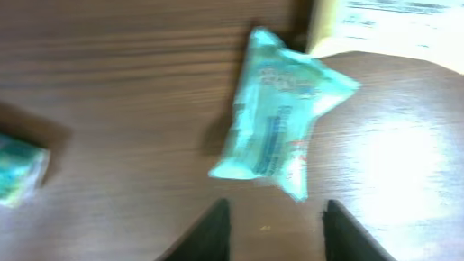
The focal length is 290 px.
Prompt: In the camera image, is it false that the teal packet located at x=275, y=70 isn't on the green packet located at x=19, y=160's right?
Response: yes

Prompt: If I drag the green packet located at x=19, y=160 straight toward the teal packet located at x=275, y=70, which way does it move in the image, right or left?
Response: right

